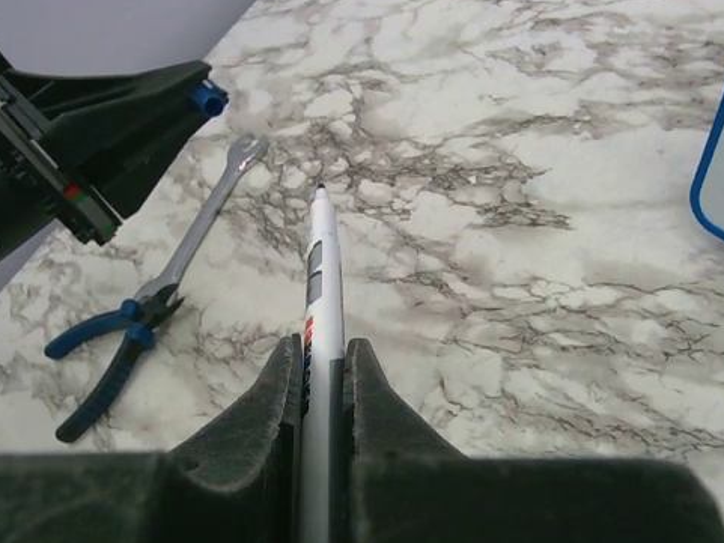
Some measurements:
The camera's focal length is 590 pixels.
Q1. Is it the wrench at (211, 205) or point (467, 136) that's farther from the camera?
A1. the wrench at (211, 205)

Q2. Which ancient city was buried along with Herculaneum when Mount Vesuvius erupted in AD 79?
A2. Pompeii was buried along with Herculaneum in that eruption.

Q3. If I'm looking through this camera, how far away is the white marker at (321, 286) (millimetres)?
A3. 159 mm

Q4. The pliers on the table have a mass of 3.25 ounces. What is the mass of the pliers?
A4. The pliers have a mass of 3.25 ounces.

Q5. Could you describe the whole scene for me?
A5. A white pen-like marker is held between dark gripper fingers above a white surface with grey-brown marble veins. On the left lie a metal wrench and blue-and-black handled pliers, with another black gripper-like device reaching in above them. Part of a pale object with a blue edge shows at the right.

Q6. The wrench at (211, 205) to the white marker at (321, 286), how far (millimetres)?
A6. 439 mm

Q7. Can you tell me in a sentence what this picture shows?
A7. A dark gripper holds a white pen-like marker over a marble-patterned surface with a few hand tools on it.

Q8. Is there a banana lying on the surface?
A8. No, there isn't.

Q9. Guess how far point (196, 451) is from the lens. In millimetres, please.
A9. 80 mm

